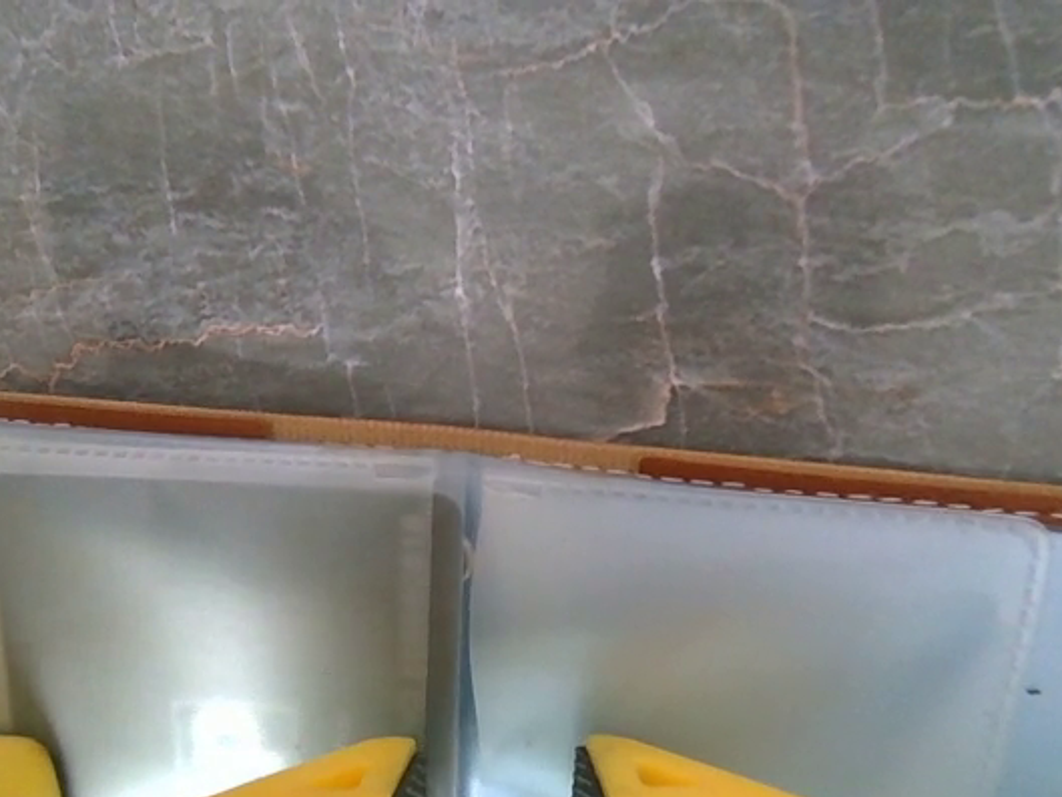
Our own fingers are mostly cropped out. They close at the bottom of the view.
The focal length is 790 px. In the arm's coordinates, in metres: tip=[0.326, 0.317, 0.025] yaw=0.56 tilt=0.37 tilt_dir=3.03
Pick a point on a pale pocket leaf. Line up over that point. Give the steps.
Pale pocket leaf: pixel (486, 663)
Going straight down, the gripper lands at: (501, 770)
Error right in the picture ≈ -0.001 m
Error up in the picture ≈ 0.015 m
Picture right, in the arm's axes = (cos(yaw), sin(yaw)) = (cos(0.56), sin(0.56)) = (0.847, 0.531)
Picture up, in the arm's axes = (-sin(yaw), cos(yaw)) = (-0.531, 0.847)
Move = error right * picture right + error up * picture up = -0.001 * (0.847, 0.531) + 0.015 * (-0.531, 0.847) = (-0.009, 0.012) m
Target = tip + move = (0.326, 0.317) + (-0.009, 0.012) = (0.317, 0.329) m
Length of the move = sqrt((-0.009)^2 + 0.012^2) = 0.015 m
Lined up before moving (within 0.02 m)? 0.015 < 0.02, so yes
